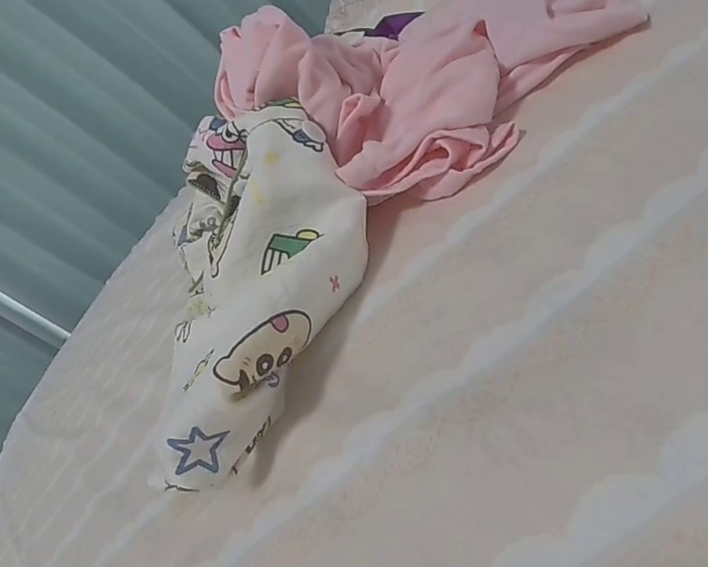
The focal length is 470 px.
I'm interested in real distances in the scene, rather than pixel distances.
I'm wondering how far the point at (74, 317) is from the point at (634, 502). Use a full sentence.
The actual distance between the point at (634, 502) and the point at (74, 317) is close to 184.1 centimetres.
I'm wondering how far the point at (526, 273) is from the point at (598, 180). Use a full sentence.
The actual distance between the point at (598, 180) and the point at (526, 273) is close to 5.5 centimetres.
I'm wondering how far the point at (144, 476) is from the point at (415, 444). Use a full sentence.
The actual distance between the point at (415, 444) and the point at (144, 476) is close to 24.0 centimetres.
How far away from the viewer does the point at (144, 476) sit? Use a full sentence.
The point at (144, 476) has a depth from the camera of 30.4 centimetres.
